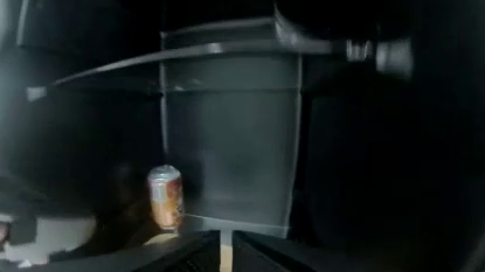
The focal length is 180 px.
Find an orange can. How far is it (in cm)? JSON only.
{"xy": [164, 195], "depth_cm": 29.4}
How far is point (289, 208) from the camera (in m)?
0.344
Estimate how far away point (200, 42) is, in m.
0.309
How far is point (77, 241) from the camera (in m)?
0.191
